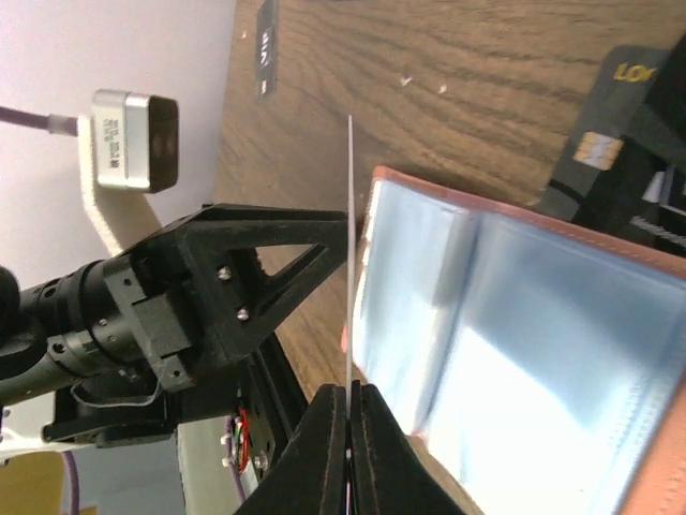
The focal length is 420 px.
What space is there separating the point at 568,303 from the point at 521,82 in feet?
0.25

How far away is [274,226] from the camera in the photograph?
0.19 metres

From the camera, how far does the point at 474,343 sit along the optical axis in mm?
144

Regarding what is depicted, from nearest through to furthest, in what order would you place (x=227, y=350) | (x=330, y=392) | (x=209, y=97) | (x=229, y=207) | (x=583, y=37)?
(x=330, y=392)
(x=583, y=37)
(x=227, y=350)
(x=229, y=207)
(x=209, y=97)

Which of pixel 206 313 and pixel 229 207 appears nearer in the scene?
pixel 206 313

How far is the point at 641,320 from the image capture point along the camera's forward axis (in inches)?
3.90

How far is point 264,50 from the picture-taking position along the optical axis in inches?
14.46

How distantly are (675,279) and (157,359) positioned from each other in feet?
0.59

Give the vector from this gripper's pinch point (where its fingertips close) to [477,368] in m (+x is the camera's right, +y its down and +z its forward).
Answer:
(0.045, 0.004, 0.048)

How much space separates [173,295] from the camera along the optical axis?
177mm

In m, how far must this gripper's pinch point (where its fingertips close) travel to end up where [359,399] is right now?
0.01

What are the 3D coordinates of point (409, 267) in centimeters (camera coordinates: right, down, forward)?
(2.8, 0.4, 16.8)

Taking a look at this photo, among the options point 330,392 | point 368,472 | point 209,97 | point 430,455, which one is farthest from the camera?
point 209,97

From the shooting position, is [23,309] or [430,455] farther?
[23,309]

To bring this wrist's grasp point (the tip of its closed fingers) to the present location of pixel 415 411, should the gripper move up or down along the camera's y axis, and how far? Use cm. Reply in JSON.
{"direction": "down", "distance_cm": 2.7}

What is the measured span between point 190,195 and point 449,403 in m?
0.55

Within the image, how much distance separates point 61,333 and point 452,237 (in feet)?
0.61

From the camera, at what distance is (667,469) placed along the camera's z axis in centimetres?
9.7

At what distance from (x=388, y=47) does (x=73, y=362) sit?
0.22 m

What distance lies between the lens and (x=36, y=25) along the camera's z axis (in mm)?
446

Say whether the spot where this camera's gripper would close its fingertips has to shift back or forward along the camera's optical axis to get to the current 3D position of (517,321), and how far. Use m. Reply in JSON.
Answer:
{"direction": "forward", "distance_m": 0.034}

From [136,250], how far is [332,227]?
8.8 centimetres

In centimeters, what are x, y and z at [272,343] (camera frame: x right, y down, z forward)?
(-6.1, 7.7, 37.4)

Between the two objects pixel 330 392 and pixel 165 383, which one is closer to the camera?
pixel 330 392

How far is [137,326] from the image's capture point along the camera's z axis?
0.17 metres

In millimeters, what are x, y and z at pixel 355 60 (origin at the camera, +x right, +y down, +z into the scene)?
(8, -110, 233)

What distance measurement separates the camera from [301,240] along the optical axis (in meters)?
0.20
